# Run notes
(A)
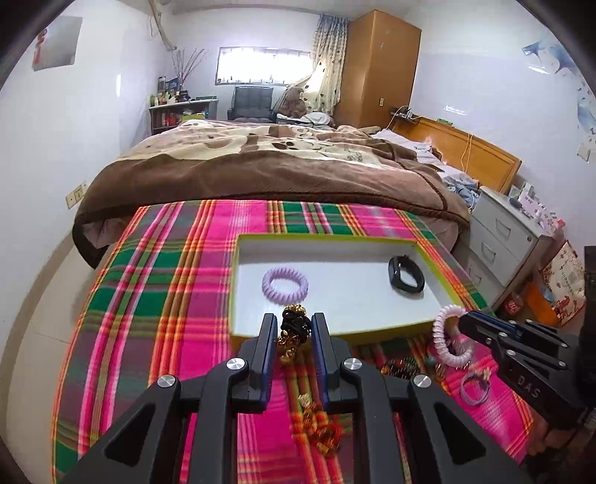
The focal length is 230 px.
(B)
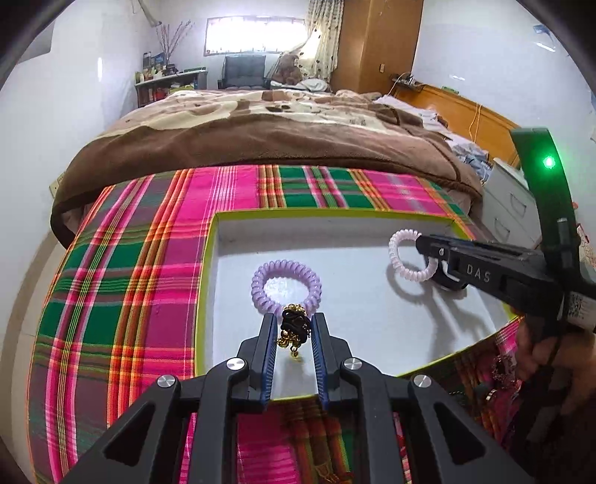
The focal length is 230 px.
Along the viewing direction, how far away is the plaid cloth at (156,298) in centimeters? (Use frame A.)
23.0

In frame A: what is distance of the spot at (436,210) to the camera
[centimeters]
81.8

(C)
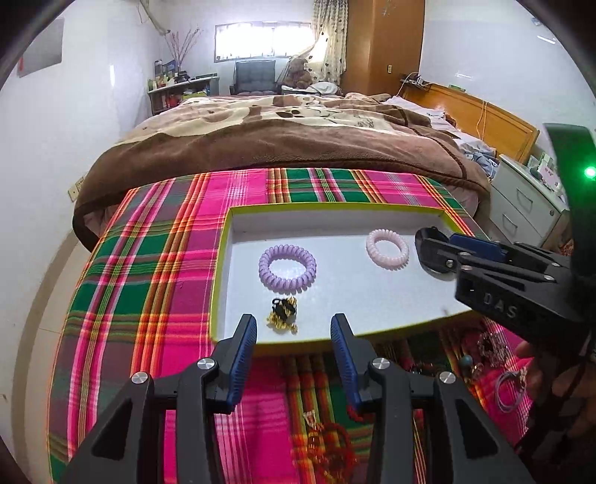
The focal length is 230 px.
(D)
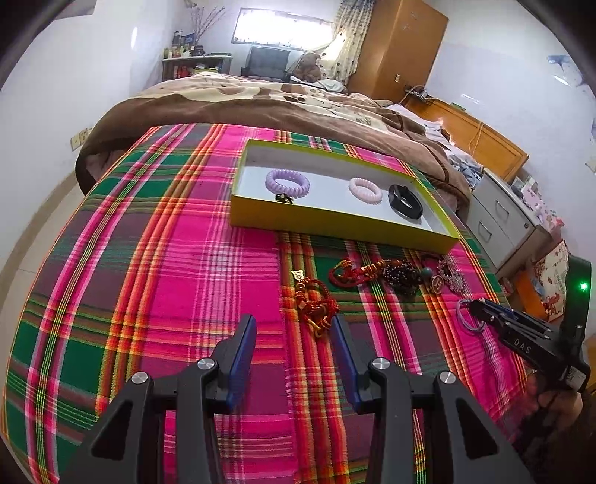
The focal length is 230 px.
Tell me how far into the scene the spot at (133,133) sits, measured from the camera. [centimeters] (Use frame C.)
64.2

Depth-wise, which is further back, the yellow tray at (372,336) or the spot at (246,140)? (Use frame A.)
spot at (246,140)

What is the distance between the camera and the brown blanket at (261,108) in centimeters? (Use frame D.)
69.8

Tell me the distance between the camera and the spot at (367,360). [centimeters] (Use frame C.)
8.0

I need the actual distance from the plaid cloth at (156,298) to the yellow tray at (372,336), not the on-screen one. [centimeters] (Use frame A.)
24.1

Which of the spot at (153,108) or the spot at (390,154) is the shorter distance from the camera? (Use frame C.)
spot at (390,154)

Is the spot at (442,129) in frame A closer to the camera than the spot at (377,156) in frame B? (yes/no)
no

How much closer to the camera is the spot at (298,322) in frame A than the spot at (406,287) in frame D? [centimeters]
7.0

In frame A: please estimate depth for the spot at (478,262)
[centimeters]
86.0

